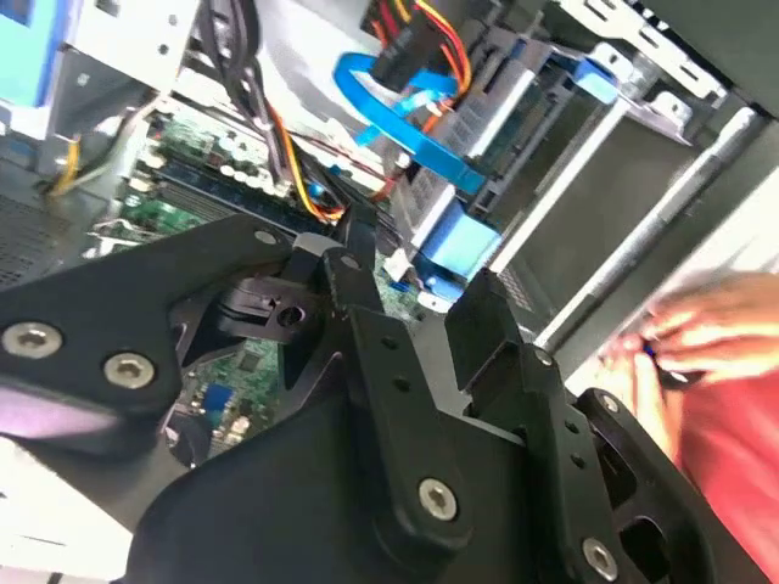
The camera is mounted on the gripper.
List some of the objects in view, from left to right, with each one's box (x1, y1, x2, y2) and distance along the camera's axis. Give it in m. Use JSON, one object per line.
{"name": "black cable bundle", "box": [198, 0, 282, 181], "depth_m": 0.232}
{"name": "blue plastic strap", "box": [334, 54, 486, 195], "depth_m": 0.167}
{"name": "blue plastic strap", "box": [355, 89, 448, 147], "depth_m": 0.270}

